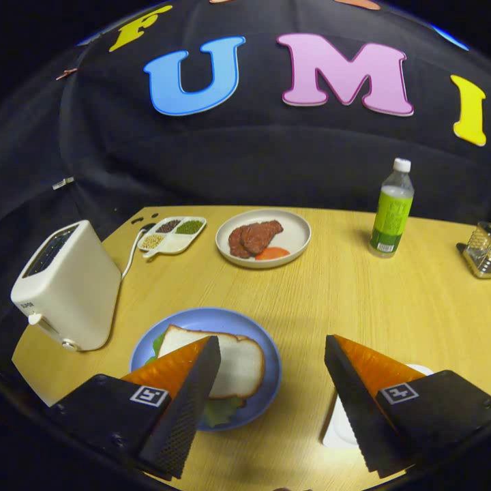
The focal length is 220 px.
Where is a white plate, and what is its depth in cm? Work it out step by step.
Location: (292, 239)
Opposite edges: (215, 238), (309, 238)
Size in pixels = 309 - 215 = 94 px
Real size ≈ 21.0 cm
Distance = focal length * real size / size in pixels = 220 * 21.0 / 94 = 49.1 cm
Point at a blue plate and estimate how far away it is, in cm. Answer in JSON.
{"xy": [198, 319], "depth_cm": 31.6}
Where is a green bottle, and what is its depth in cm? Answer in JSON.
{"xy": [397, 191], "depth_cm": 33.4}
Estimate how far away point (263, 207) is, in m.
0.63
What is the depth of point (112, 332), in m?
0.30
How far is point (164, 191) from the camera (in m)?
0.71
